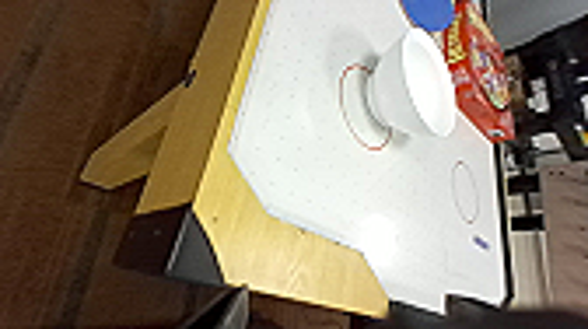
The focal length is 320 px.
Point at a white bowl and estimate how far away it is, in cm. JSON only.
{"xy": [414, 106], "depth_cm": 37.8}
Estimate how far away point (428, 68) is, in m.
0.473
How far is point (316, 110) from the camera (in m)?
0.378
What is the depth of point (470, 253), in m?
0.620
